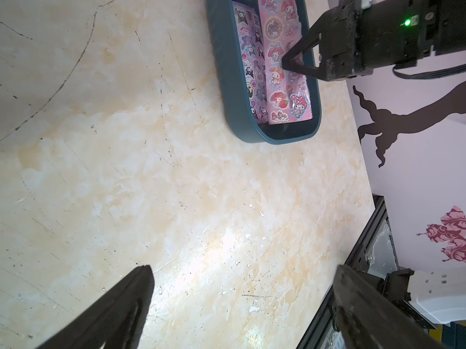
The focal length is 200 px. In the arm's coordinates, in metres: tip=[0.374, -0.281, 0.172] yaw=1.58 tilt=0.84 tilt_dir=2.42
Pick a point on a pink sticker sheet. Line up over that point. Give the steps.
Pink sticker sheet: pixel (288, 95)
Spot straight below the gripper: (155, 230)
Offset right in the picture ≈ 0.166 m
Offset up in the picture ≈ 0.174 m
Picture right, in the arm's axes = (cos(yaw), sin(yaw)) = (cos(1.58), sin(1.58)) = (-0.009, 1.000)
Picture up, in the arm's axes = (-sin(yaw), cos(yaw)) = (-1.000, -0.009)
Move = offset right × picture right + offset up × picture up = 0.166 × (-0.009, 1.000) + 0.174 × (-1.000, -0.009) = (-0.175, 0.164) m
Target = tip + move = (0.374, -0.281) + (-0.175, 0.164) = (0.199, -0.117) m
Length of the move = √((-0.175)² + 0.164²) = 0.240 m
Lined up before moving (within 0.02 m)? 0.240 ≥ 0.02, so no
